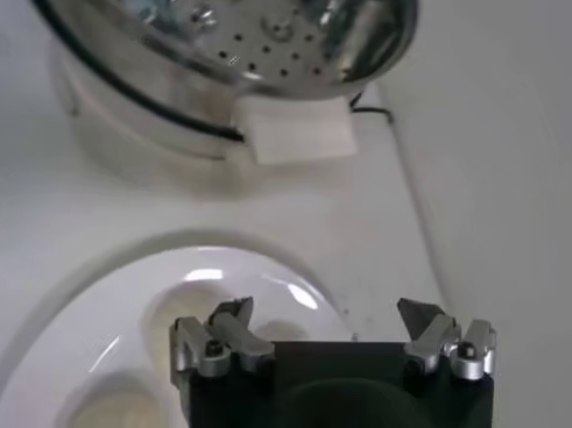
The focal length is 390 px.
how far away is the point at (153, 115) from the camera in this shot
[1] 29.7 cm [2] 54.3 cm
1
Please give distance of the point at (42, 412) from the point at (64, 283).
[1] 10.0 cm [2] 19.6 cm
1
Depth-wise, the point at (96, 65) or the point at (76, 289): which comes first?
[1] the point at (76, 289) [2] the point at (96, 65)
2
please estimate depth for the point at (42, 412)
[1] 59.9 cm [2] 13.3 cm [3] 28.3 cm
3
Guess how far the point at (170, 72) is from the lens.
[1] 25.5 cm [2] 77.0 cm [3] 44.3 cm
1
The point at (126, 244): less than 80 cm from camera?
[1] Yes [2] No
1
